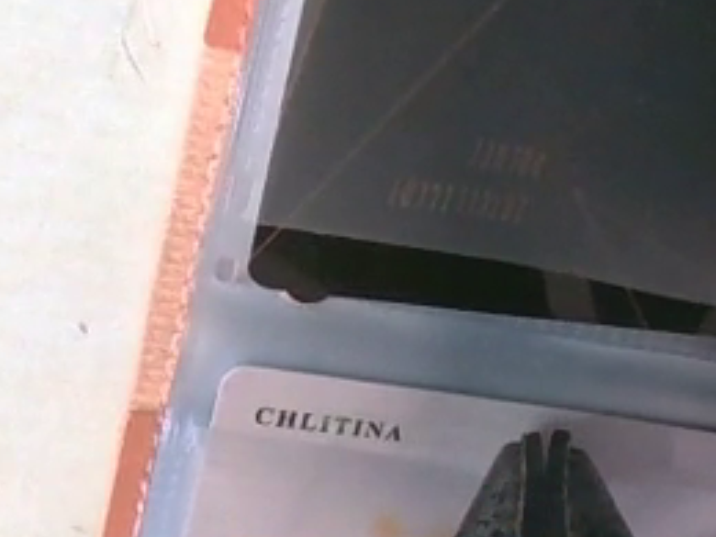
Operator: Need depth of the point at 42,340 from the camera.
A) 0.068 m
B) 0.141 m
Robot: B) 0.141 m
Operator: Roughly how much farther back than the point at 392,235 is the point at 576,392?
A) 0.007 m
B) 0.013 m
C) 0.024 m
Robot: C) 0.024 m
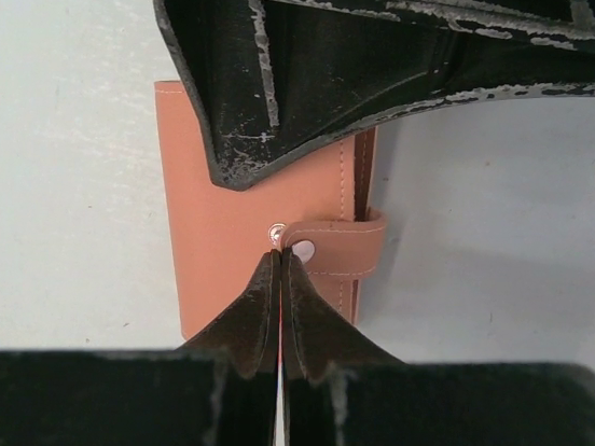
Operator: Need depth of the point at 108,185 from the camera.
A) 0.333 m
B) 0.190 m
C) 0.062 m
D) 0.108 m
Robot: B) 0.190 m
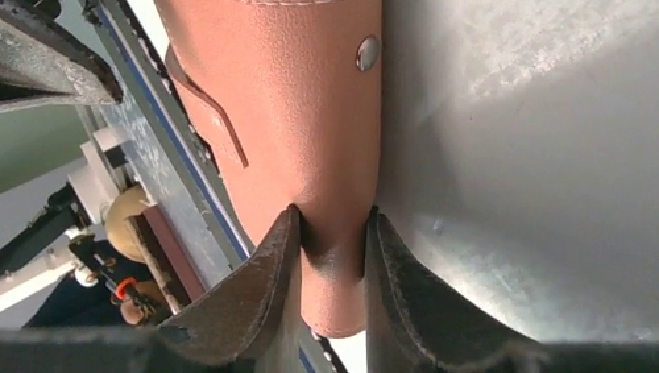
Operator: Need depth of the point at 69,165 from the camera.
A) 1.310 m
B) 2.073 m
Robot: B) 2.073 m
